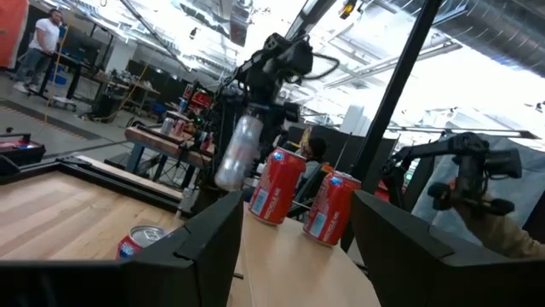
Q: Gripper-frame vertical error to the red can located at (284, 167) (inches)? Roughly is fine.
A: 4 inches down
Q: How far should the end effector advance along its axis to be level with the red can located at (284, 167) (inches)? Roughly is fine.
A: around 12 inches
